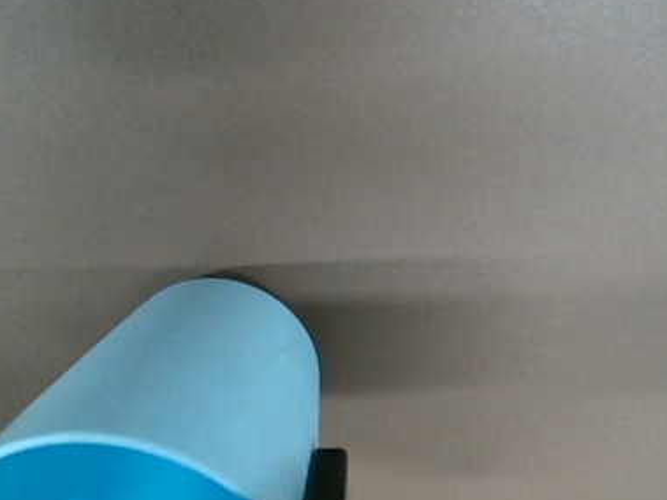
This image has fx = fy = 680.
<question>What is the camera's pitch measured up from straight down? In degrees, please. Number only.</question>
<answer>25</answer>
